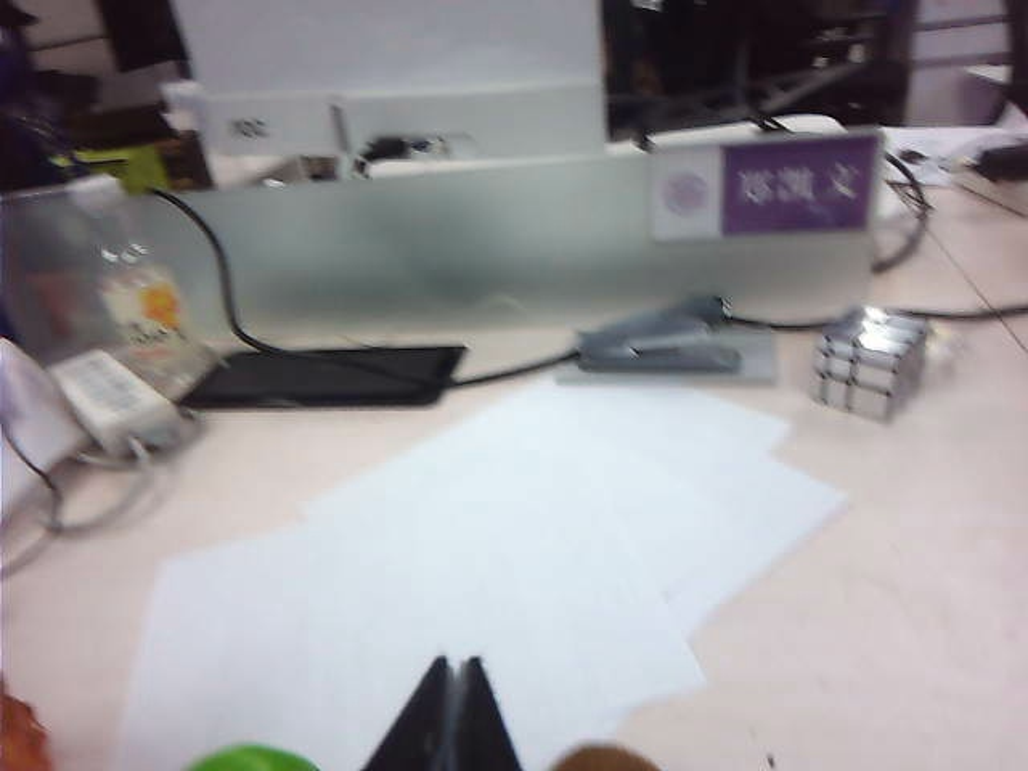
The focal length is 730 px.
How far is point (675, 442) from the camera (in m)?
0.539
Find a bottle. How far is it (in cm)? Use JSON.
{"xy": [140, 296], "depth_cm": 68.0}
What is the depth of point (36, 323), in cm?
83.0
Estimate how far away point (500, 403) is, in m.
0.619
